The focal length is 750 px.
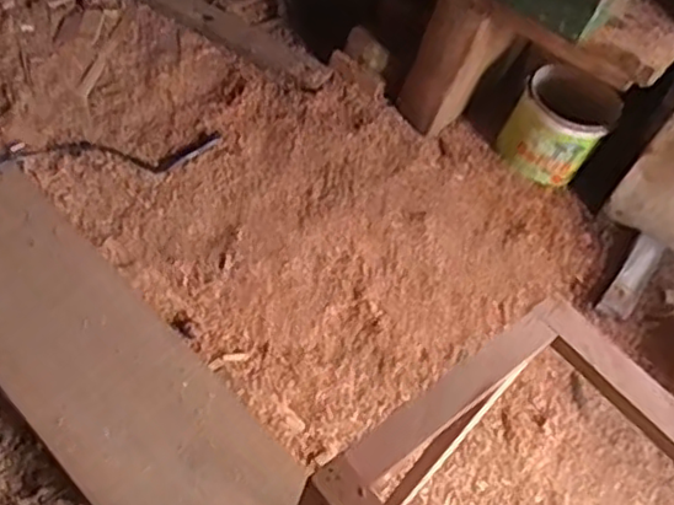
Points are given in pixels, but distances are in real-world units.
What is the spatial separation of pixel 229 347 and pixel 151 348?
134mm

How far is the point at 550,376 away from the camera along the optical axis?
135.1 cm

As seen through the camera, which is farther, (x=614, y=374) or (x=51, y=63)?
(x=51, y=63)

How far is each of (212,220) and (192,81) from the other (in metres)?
0.42

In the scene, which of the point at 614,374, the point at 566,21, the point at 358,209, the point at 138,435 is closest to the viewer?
the point at 614,374

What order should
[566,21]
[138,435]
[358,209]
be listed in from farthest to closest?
1. [358,209]
2. [566,21]
3. [138,435]

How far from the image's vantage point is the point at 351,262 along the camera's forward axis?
1.42 metres

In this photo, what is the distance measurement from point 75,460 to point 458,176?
91.2cm

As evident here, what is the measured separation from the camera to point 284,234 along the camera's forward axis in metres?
1.43

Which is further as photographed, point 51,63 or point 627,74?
point 51,63

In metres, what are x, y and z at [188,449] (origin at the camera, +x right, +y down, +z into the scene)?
(-0.227, 0.302, 1.115)

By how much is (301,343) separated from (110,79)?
2.642ft

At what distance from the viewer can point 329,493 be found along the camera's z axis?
1.383 ft

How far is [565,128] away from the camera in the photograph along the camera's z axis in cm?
152.8

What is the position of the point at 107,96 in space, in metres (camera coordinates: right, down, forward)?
(-0.516, -0.352, 1.642)

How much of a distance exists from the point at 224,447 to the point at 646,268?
2.783 ft

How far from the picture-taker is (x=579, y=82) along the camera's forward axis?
1555 millimetres

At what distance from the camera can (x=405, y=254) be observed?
1435mm

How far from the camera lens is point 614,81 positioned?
131.3 cm

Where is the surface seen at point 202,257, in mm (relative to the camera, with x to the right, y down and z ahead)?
(-255, 9, 1390)

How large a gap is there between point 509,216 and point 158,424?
802mm

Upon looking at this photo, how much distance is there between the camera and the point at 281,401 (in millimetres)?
1236

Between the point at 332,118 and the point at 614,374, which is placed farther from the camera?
the point at 332,118
